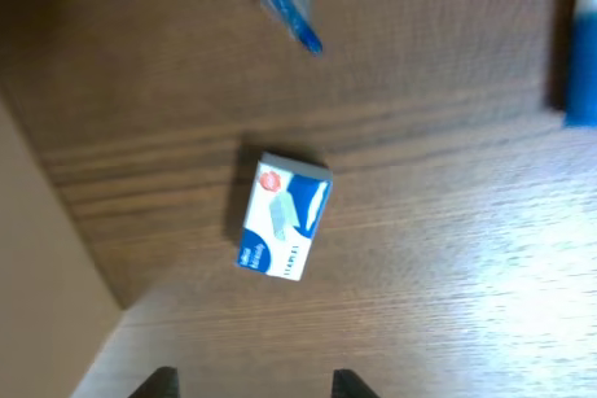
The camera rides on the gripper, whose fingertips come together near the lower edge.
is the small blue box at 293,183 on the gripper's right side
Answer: yes
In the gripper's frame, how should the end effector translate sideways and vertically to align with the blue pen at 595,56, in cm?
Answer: You'd move 11 cm right and 7 cm up.
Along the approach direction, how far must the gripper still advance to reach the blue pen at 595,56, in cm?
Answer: That'd be 8 cm.
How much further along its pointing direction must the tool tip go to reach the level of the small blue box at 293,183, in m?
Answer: 0.09 m from the fingertips.
